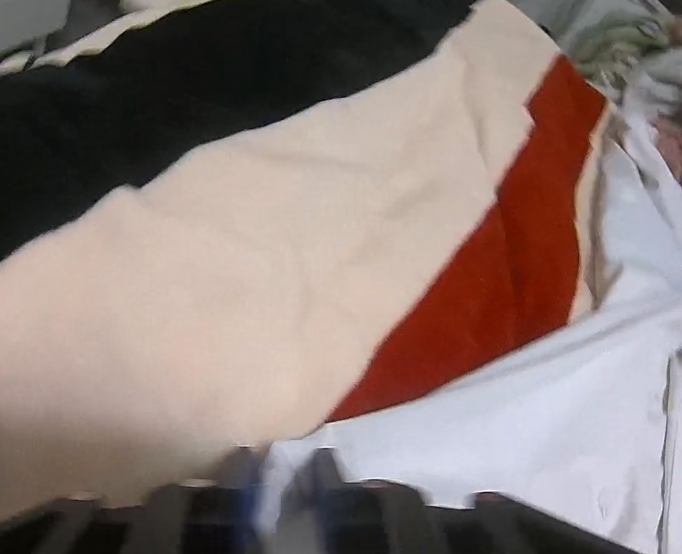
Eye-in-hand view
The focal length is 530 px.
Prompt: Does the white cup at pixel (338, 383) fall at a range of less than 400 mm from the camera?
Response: I can't see the white cup here.

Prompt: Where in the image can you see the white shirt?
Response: (563, 410)

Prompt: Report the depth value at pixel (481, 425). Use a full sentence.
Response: In camera coordinates, pixel (481, 425) has a depth of 188 mm.

